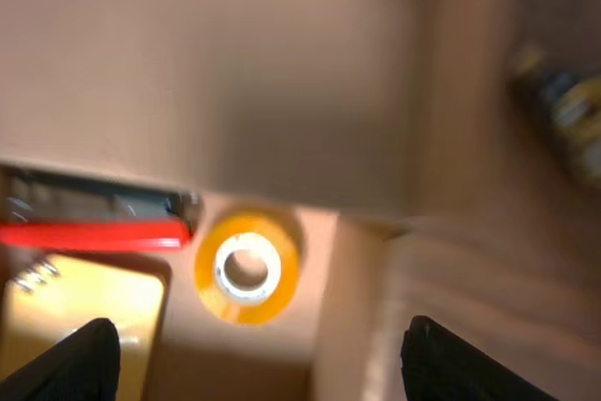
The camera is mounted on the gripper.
If the yellow notepad at x=102, y=295 were pushed to the right in the image, would it end up nearer the photo's centre? Answer: yes
If the yellow tape roll at x=249, y=267 and the yellow notepad at x=102, y=295 traded places in a tray, with the yellow notepad at x=102, y=295 moving to where the yellow tape roll at x=249, y=267 is, which way in the image would the yellow notepad at x=102, y=295 move, left or right? Answer: right
